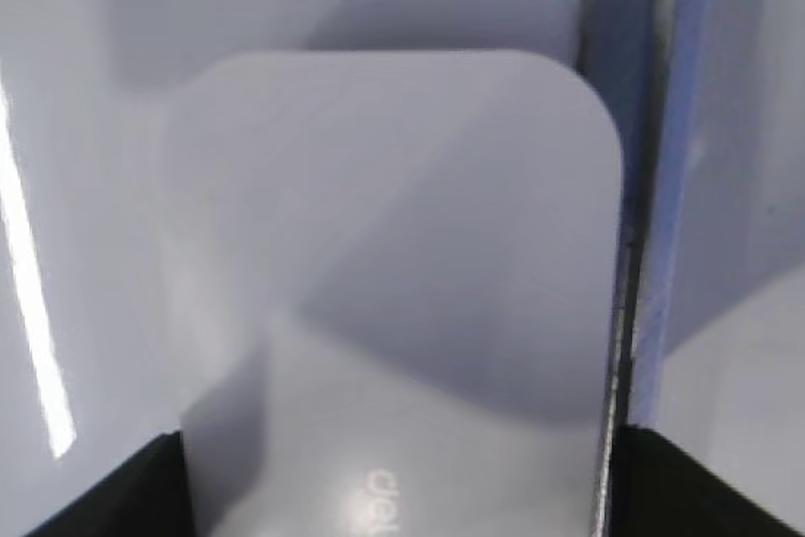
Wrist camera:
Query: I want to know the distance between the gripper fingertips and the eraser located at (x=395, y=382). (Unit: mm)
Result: 25 mm
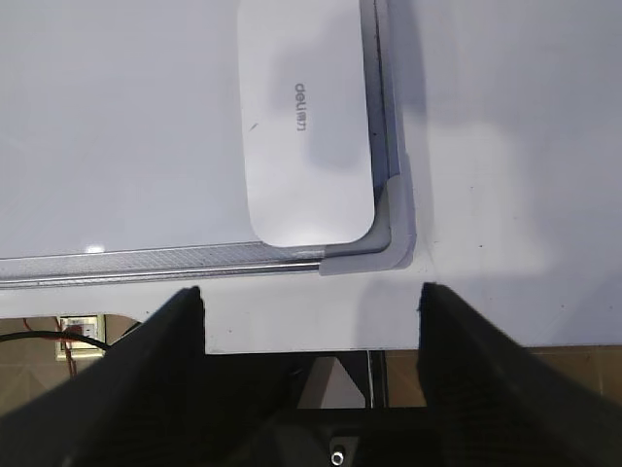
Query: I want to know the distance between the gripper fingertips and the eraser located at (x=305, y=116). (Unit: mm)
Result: 132 mm
